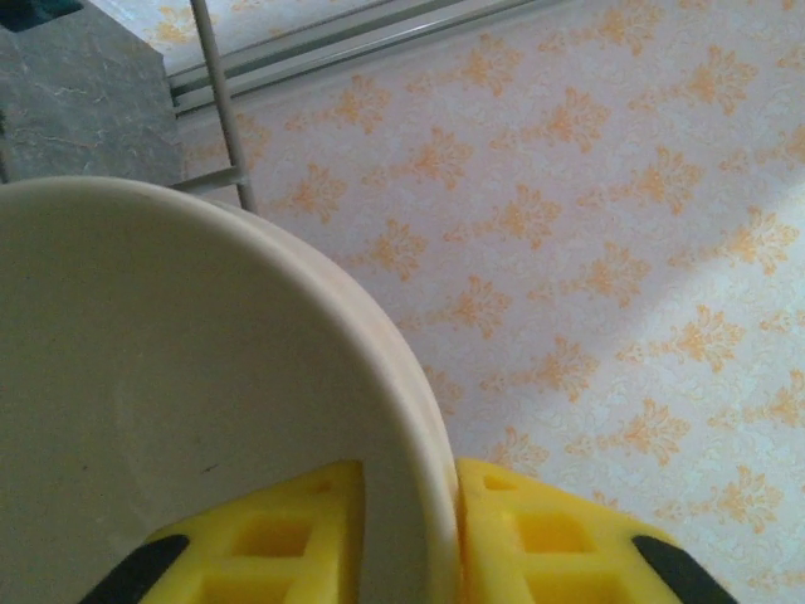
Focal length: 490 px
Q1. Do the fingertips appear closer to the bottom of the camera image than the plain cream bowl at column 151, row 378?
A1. Yes.

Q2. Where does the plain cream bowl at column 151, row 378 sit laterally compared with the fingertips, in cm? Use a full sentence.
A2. Seen from the wrist camera, the plain cream bowl at column 151, row 378 is offset from the fingertips by 6.4 centimeters to the left.

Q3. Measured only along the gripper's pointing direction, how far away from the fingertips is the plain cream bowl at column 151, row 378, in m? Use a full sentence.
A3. Ignoring sideways offset, the plain cream bowl at column 151, row 378 is ahead of the fingertips along the approach axis by 0.032 meters.

